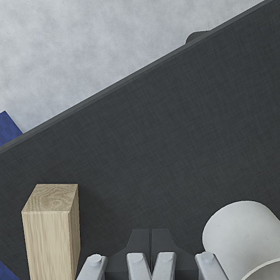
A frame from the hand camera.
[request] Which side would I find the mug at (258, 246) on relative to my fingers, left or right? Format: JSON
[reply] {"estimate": "right"}
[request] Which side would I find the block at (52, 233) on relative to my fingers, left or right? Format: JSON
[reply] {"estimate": "left"}
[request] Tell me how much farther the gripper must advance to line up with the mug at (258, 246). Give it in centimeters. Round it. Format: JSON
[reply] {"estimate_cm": 8}
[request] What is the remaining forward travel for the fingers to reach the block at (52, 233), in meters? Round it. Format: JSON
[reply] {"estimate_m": 0.08}
